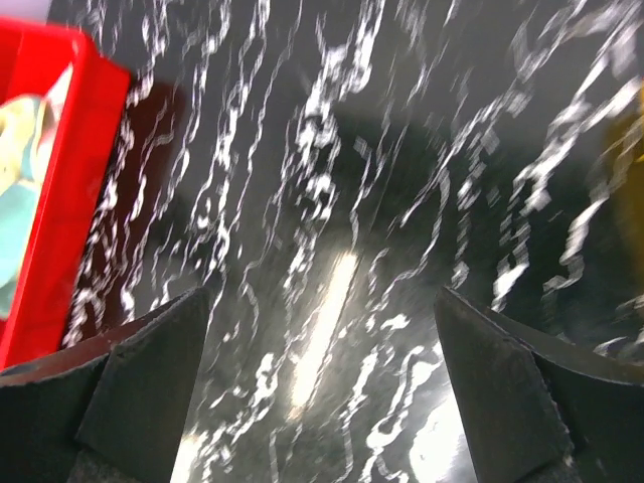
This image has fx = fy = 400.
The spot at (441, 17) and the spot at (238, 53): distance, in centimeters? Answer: 22.1 cm
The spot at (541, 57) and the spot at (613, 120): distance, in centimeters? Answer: 7.5 cm
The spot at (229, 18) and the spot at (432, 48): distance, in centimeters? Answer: 24.2 cm
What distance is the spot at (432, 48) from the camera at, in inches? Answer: 14.0 in
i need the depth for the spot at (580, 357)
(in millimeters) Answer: 81 mm
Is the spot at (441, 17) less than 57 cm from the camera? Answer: yes
